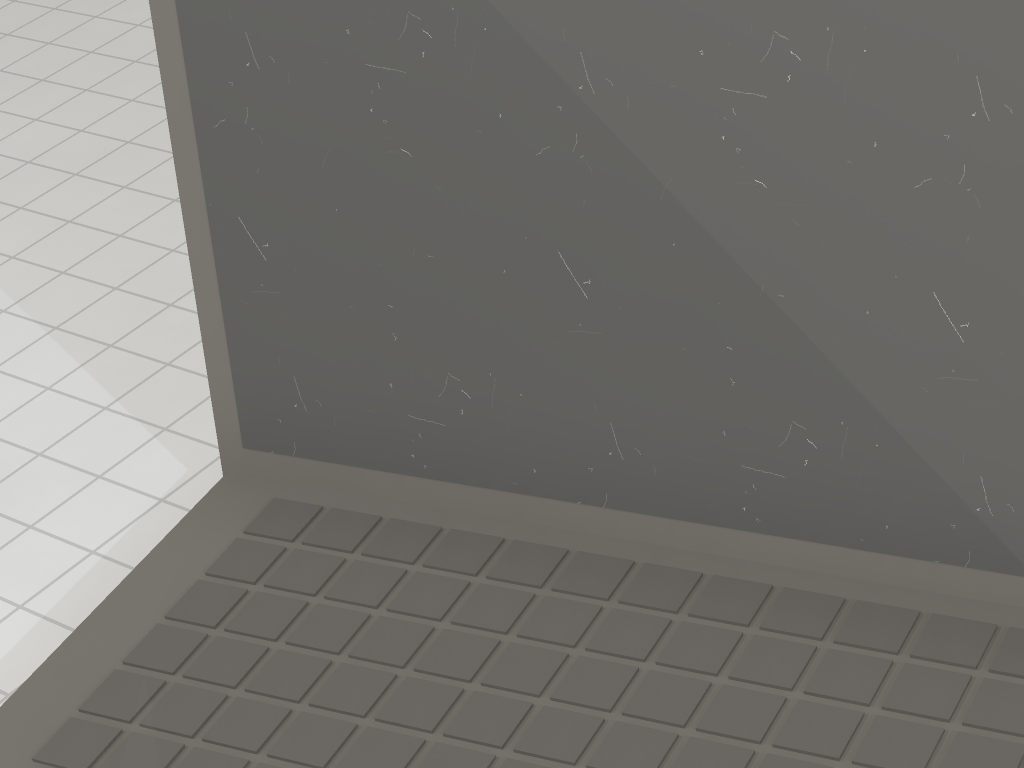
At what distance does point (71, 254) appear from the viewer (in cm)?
82.0

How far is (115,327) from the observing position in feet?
2.525

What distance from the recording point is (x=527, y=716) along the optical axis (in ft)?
1.802

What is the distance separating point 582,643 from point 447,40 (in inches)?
5.93

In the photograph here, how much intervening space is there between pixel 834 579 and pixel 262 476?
0.172m

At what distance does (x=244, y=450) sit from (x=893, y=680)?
0.207 m

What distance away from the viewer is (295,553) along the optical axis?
2.034 ft

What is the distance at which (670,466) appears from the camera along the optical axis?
0.585 meters

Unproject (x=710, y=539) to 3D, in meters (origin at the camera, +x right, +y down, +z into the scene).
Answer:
(0.050, 0.039, 0.589)

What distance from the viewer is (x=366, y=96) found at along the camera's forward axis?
58.5 cm

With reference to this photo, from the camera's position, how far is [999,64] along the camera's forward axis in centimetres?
50.0

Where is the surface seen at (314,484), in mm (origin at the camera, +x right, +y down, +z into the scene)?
(-55, 28, 647)

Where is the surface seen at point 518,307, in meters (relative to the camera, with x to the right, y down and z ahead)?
(0.002, -0.019, 0.588)

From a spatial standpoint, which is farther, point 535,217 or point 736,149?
point 535,217

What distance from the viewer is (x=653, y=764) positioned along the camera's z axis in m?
0.526

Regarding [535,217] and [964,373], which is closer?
[964,373]

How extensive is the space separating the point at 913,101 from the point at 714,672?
14.1 cm

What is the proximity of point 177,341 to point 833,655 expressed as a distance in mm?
288

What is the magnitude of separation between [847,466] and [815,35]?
106 mm

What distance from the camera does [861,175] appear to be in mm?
527
